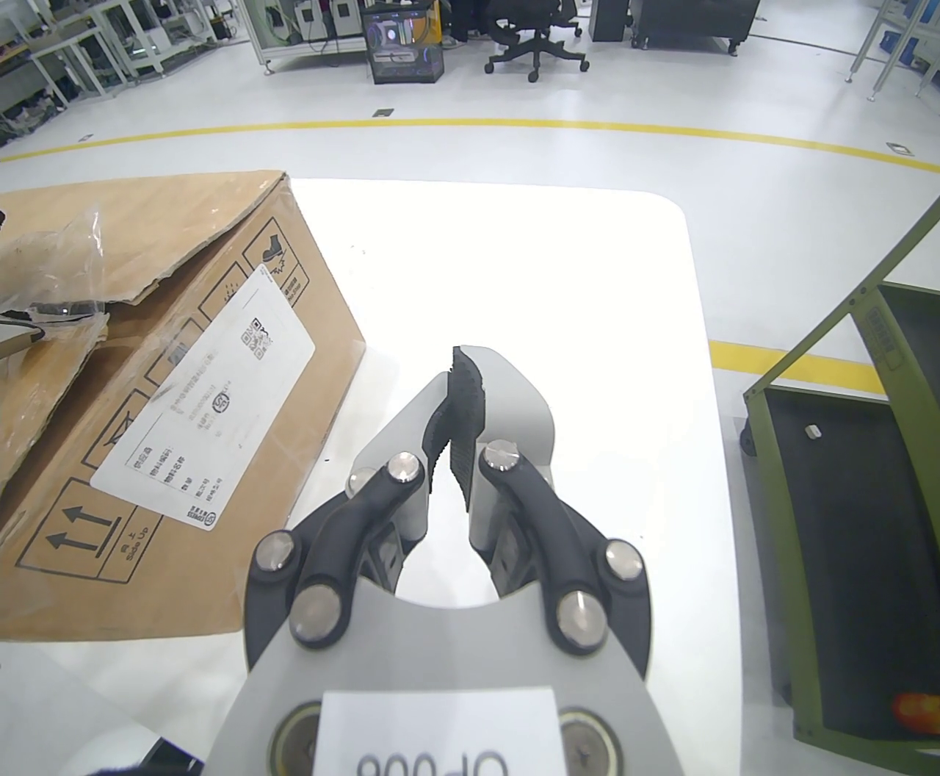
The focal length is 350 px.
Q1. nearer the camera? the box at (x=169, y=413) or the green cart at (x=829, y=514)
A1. the box

